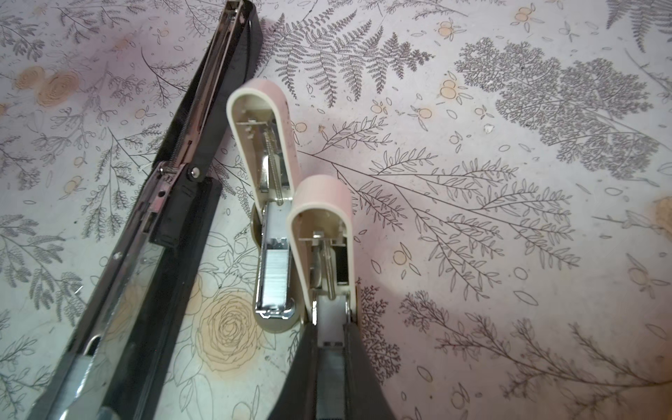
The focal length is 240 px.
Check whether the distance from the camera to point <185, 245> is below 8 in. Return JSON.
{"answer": true}
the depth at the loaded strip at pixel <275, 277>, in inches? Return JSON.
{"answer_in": 4.7}
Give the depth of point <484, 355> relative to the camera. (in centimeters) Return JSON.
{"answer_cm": 11.4}
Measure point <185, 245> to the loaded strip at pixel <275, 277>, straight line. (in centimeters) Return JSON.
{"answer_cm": 6.0}
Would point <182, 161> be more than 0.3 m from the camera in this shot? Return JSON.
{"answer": false}
